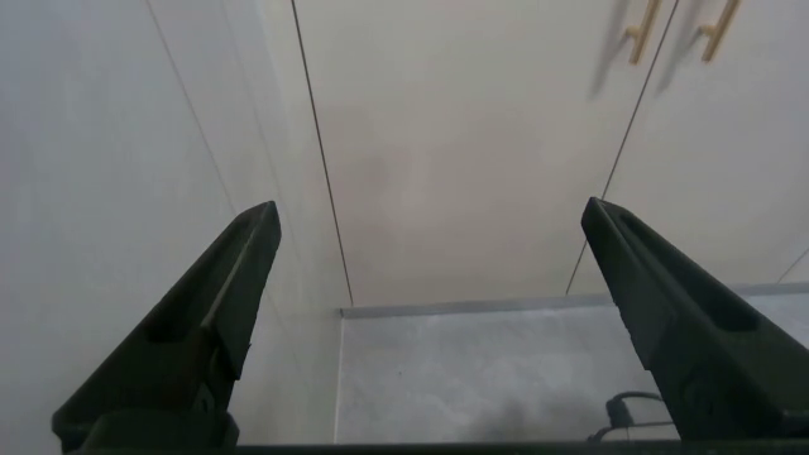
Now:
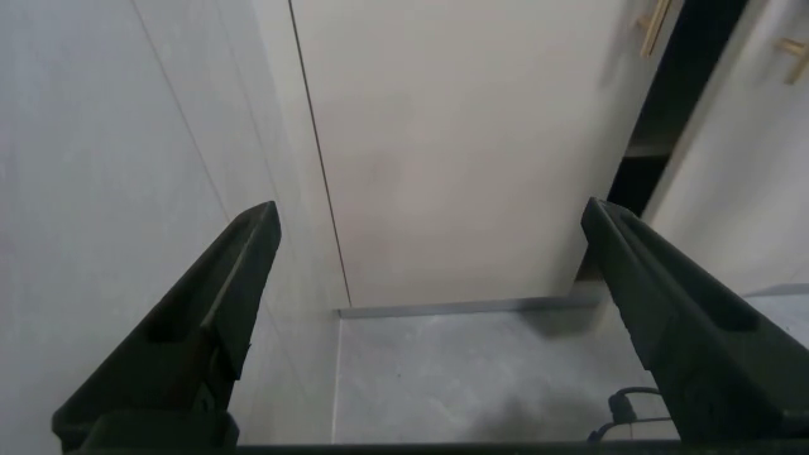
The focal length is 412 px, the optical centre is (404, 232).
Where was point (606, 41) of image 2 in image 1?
[600, 44]
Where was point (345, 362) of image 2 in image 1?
[348, 361]
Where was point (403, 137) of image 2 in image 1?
[404, 138]
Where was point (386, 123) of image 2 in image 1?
[387, 125]
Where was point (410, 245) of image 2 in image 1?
[411, 245]
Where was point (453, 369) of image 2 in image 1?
[454, 368]
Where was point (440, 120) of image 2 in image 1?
[440, 122]
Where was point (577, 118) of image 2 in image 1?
[573, 120]
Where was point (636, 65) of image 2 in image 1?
[630, 68]
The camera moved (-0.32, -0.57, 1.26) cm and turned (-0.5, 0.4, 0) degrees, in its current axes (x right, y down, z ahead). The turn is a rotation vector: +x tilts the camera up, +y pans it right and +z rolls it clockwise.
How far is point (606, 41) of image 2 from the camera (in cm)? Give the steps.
Match in image 1: (600, 44)
Lens distortion: small
With the camera's turn undone = (600, 44) rotated by (0.5, -0.4, 0) degrees = (597, 40)
Disparity in x = 597 - 606 = -9 px, too small to triangulate
Depth ~ 44.4 cm
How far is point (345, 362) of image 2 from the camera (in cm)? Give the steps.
Match in image 1: (348, 361)
Lens distortion: small
With the camera's turn undone = (348, 361) rotated by (0.5, -0.4, 0) degrees = (345, 357)
Disparity in y = 357 - 362 = -5 px, too small to triangulate
Depth ~ 76.3 cm
